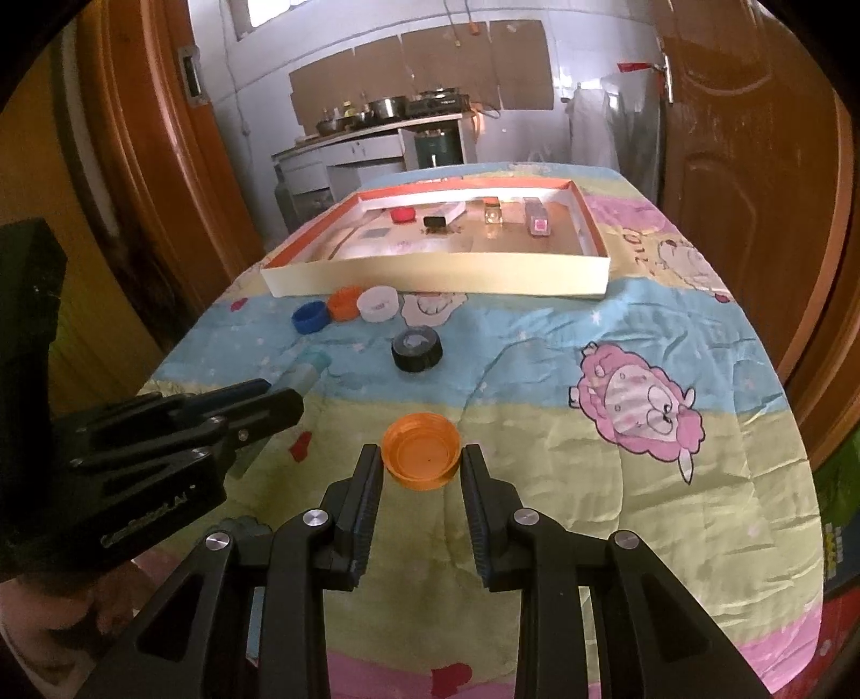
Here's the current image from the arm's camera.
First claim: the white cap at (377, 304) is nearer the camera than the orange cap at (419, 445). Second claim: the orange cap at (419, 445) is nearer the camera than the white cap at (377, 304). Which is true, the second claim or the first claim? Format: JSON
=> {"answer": "the second claim"}
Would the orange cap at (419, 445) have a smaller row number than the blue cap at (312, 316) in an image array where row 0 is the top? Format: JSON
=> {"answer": "no"}
